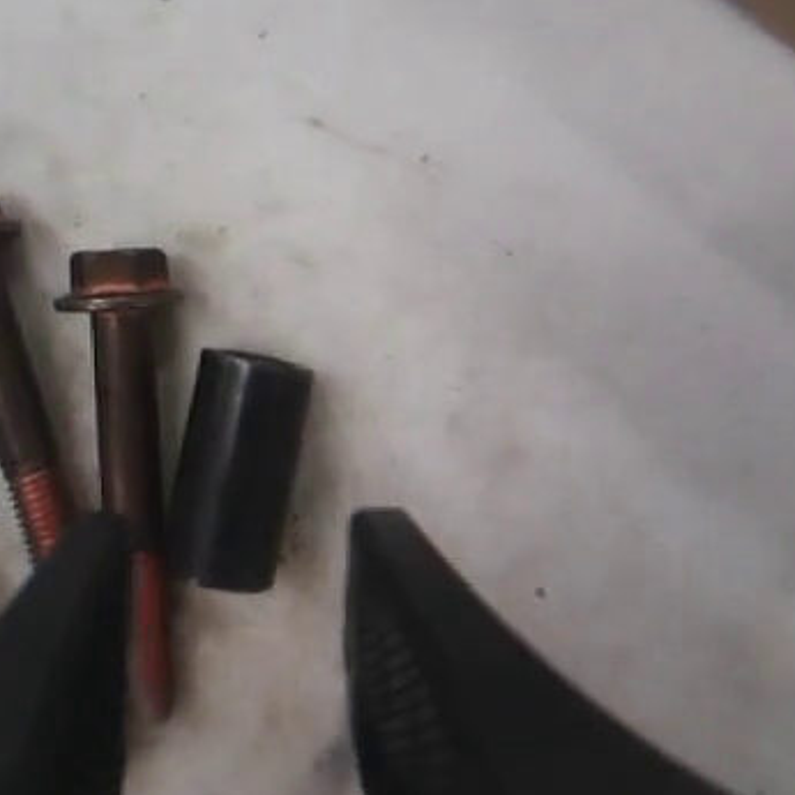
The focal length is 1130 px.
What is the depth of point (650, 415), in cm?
17.0
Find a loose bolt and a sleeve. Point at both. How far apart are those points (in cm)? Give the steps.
Loose bolt: at (120, 411), depth ≈ 17.7 cm
Sleeve: at (240, 464), depth ≈ 16.7 cm
Gap in the image plane ≈ 2.0 cm
Depth gap = 17.7 − 16.7 = 1.0 cm
Total distance = √(gap in the image plane² + depth gap²) = √(2.0² + 1.0²) = 2.2 cm
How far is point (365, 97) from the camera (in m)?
0.182
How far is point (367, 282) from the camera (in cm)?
18.0
